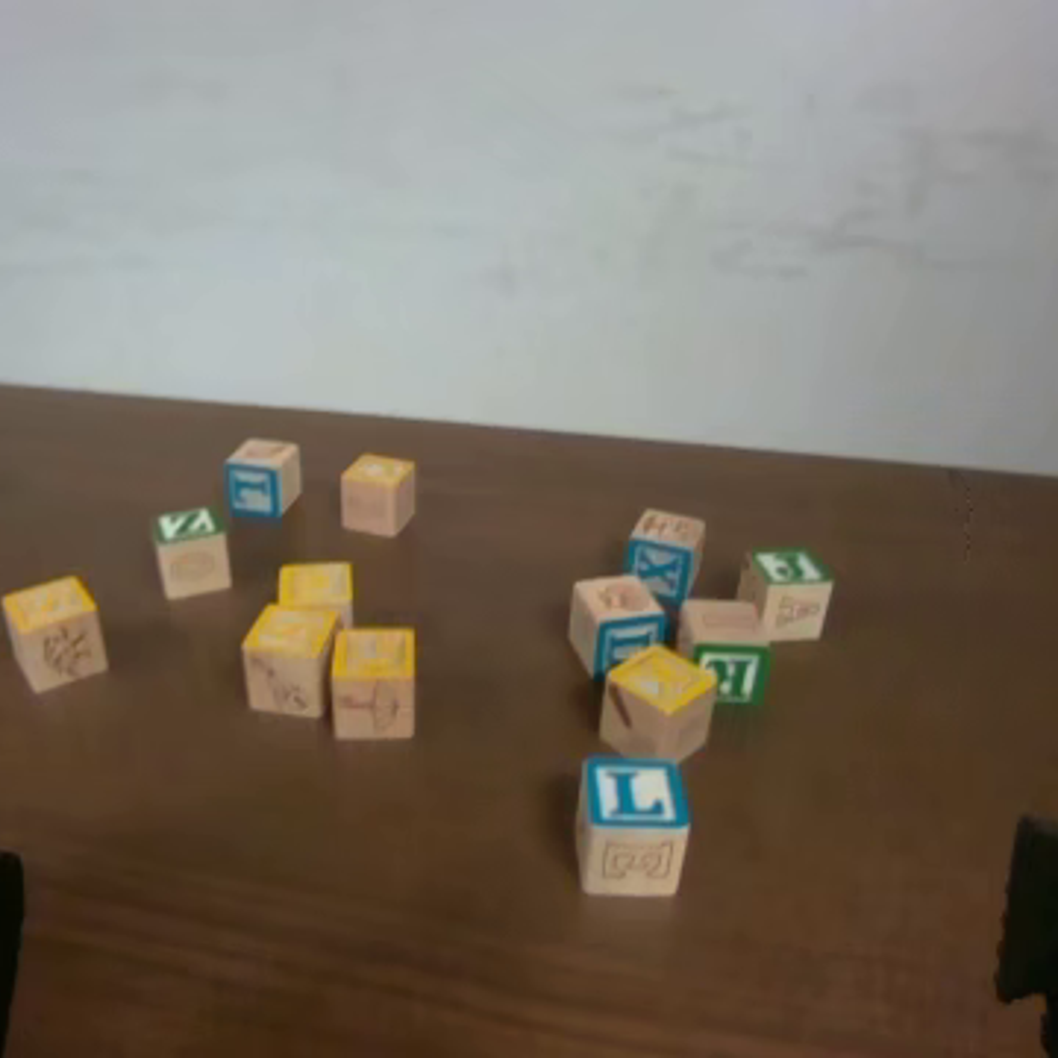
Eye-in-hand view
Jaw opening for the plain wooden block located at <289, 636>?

3.4cm

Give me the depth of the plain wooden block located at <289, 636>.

37.2cm

